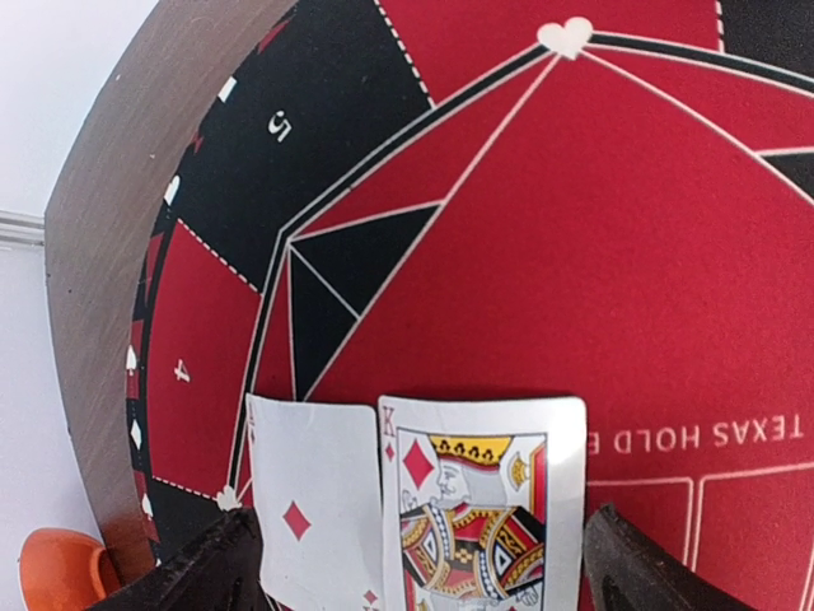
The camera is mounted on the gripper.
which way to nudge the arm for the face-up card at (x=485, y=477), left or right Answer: right
